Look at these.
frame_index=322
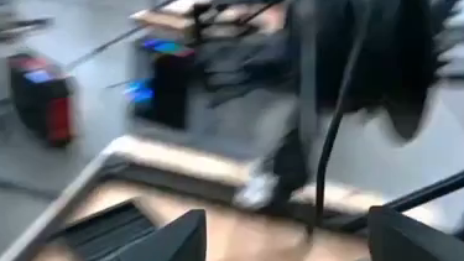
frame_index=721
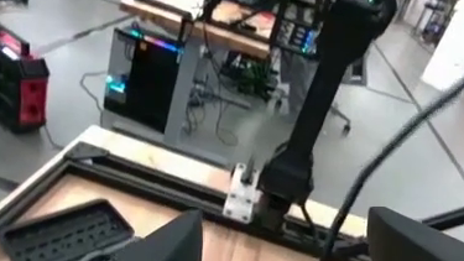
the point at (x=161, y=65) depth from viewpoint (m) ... 2.43
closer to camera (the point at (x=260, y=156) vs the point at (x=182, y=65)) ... point at (x=182, y=65)
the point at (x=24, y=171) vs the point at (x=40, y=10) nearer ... point at (x=24, y=171)
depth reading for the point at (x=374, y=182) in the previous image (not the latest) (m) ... 2.49
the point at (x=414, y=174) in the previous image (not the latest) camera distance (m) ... 2.64
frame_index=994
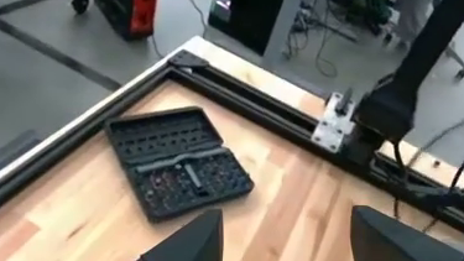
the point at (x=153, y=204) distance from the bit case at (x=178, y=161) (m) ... 0.08
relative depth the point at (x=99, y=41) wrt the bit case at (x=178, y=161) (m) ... 1.65
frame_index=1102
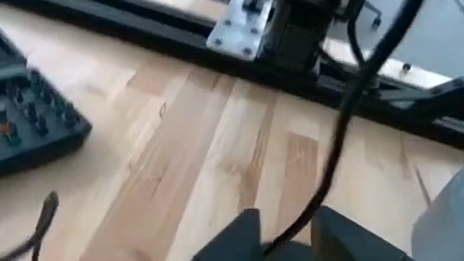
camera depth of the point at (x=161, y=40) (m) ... 0.41
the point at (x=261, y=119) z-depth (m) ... 0.37
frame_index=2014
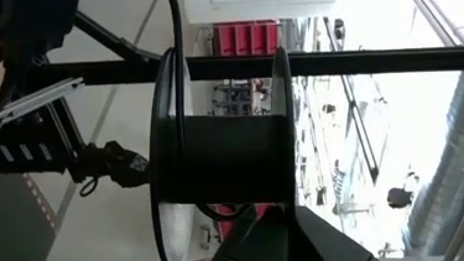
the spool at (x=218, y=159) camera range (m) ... 0.12
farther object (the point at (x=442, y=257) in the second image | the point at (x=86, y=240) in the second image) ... point at (x=86, y=240) in the second image
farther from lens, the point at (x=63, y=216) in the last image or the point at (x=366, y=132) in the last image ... point at (x=366, y=132) in the last image
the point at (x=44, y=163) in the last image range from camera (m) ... 0.88
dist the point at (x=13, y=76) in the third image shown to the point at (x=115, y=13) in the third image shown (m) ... 0.71
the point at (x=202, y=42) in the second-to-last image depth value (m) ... 0.42
